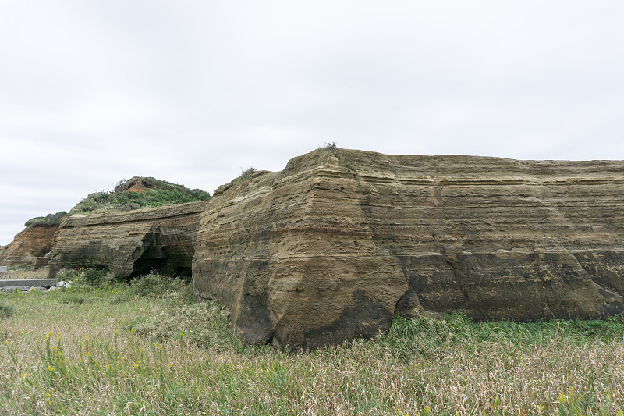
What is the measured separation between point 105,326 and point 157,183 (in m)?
28.0

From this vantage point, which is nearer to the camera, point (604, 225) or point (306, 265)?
point (306, 265)

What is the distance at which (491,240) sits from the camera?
7.00 meters

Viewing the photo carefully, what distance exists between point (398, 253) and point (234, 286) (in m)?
3.62

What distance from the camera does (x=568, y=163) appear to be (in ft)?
27.2

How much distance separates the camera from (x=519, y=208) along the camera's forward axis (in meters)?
7.36

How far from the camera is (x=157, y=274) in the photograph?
47.0 ft

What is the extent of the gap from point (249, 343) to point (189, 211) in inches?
337

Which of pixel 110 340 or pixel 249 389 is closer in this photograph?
pixel 249 389

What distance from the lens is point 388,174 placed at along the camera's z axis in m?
7.24

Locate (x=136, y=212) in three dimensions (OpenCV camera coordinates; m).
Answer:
(-7.54, 0.20, 15.20)

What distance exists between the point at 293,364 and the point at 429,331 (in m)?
2.38

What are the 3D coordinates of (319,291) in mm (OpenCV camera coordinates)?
(120, 1349, 5734)

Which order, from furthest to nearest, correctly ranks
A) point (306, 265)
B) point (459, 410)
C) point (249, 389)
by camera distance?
point (306, 265) > point (249, 389) > point (459, 410)

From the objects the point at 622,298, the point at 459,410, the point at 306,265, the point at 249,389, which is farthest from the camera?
the point at 622,298

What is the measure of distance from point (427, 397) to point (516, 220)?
505cm

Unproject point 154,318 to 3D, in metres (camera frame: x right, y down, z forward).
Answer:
(-3.39, 2.38, 7.61)

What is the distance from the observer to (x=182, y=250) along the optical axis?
45.6 feet

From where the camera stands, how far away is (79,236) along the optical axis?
53.5 ft

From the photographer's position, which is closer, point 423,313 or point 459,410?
point 459,410

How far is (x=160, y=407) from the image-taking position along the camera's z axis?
358 centimetres

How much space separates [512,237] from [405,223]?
220 centimetres

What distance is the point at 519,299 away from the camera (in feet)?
21.7
